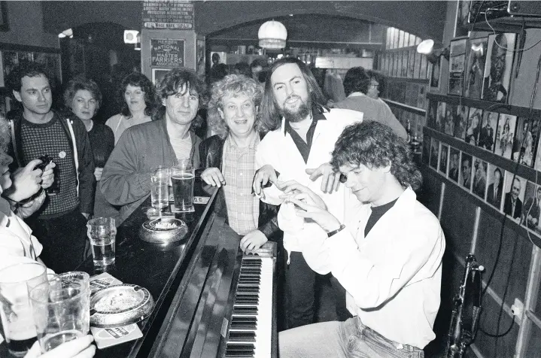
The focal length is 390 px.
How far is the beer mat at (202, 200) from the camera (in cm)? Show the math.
Opposite edges: (193, 199), (209, 200)
True size ≈ 8.8 cm
Apparent size = √((209 - 193)² + (200 - 199)²) = 16 px
Distance = focal length × true size / apparent size = 390 × 8.8 / 16 = 214.5 cm
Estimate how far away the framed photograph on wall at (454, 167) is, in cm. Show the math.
Opposite edges: (455, 149), (453, 179)
True size ≈ 30.8 cm
Apparent size = √((455 - 453)² + (179 - 149)²) = 30 px
Distance = focal length × true size / apparent size = 390 × 30.8 / 30 = 400.4 cm
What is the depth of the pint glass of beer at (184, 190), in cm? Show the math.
Opposite edges: (181, 163), (185, 212)
True size ≈ 24.5 cm
Apparent size = √((185 - 181)² + (212 - 163)²) = 49 px
Distance = focal length × true size / apparent size = 390 × 24.5 / 49 = 195.0 cm
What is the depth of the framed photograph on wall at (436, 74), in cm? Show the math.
Opposite edges: (436, 57), (434, 87)
True size ≈ 35.2 cm
Apparent size = √((436 - 434)² + (87 - 57)²) = 30 px
Distance = focal length × true size / apparent size = 390 × 35.2 / 30 = 457.6 cm
